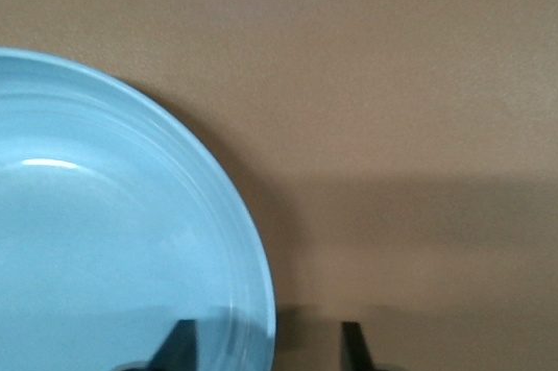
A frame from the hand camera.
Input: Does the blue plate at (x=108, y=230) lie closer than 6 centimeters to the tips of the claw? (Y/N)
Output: N
